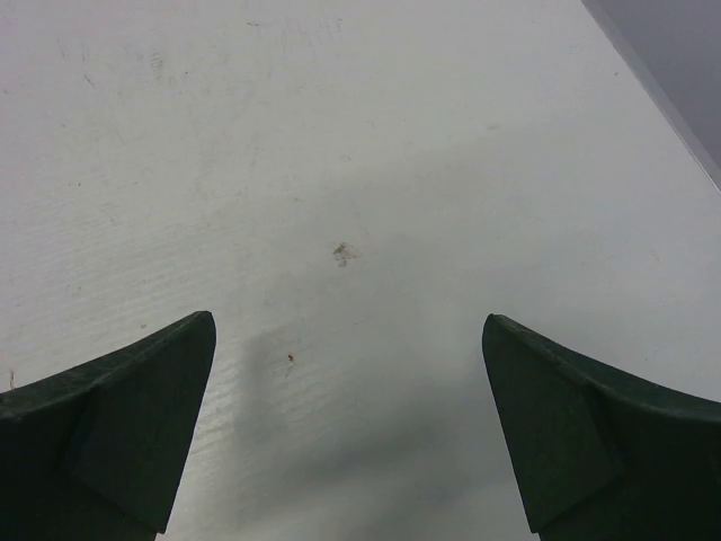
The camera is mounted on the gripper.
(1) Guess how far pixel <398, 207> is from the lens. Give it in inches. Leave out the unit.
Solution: 8.3
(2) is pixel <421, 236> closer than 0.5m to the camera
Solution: Yes
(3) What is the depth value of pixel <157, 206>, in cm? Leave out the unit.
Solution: 20.6
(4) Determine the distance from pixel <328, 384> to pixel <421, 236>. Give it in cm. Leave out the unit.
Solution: 7.9
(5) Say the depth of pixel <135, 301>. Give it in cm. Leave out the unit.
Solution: 19.2
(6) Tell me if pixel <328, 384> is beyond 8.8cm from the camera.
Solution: Yes
